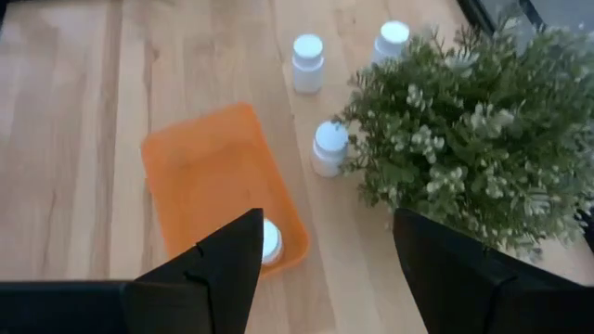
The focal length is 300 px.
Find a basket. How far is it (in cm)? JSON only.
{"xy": [223, 181], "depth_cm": 36.9}
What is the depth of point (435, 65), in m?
0.185
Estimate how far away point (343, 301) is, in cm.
31.7
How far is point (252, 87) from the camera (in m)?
0.422
